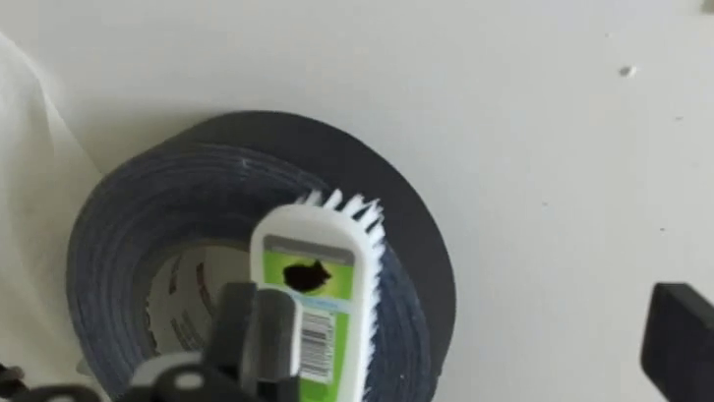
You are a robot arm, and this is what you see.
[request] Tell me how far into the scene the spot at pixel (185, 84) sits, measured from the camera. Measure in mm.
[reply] 294 millimeters
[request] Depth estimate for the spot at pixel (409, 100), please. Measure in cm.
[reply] 27.0 centimeters
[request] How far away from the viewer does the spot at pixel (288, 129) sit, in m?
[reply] 0.270 meters
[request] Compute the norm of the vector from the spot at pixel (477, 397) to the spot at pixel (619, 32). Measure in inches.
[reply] 6.1 inches
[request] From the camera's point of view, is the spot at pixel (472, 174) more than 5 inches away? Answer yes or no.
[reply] Yes
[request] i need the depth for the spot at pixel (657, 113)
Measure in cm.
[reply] 24.7 centimeters
